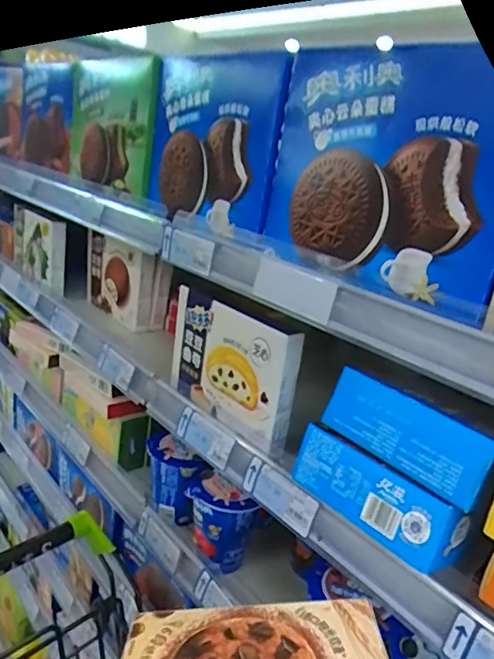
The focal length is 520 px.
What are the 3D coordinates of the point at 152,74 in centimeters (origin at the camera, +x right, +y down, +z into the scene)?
(-11.2, -30.4, 62.3)

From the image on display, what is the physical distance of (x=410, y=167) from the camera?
0.396m

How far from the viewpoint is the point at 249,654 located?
315 mm

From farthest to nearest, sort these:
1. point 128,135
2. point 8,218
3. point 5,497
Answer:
point 5,497 > point 8,218 > point 128,135

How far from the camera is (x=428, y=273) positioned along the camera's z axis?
393mm

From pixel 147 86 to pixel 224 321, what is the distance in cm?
30.0

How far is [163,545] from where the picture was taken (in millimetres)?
701

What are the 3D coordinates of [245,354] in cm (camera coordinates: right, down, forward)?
(-0.2, 2.7, 55.9)

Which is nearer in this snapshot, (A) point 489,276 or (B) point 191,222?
(A) point 489,276

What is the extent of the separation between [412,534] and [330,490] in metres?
0.076

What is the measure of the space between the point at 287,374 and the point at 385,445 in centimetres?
14.9

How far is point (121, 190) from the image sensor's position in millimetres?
738

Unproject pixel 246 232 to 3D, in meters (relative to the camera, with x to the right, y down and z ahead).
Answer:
(0.000, -0.098, 0.533)

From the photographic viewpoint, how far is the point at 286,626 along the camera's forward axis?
0.336 m

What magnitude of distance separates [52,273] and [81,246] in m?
0.082

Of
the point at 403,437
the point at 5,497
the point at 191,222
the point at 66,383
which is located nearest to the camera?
the point at 403,437

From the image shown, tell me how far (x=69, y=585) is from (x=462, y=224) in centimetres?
102.7

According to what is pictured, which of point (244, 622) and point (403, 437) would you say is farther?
point (403, 437)

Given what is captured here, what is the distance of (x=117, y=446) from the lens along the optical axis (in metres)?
0.846

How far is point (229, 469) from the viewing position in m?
0.573

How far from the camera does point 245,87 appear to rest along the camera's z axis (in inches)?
20.49

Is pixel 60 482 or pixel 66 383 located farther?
pixel 60 482

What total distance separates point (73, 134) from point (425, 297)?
67.9 centimetres
